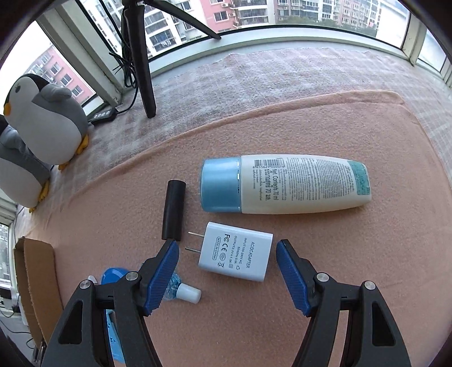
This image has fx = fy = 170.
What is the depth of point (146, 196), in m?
0.165
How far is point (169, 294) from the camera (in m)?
0.122
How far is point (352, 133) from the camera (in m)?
0.145
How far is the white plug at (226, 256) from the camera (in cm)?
11.8
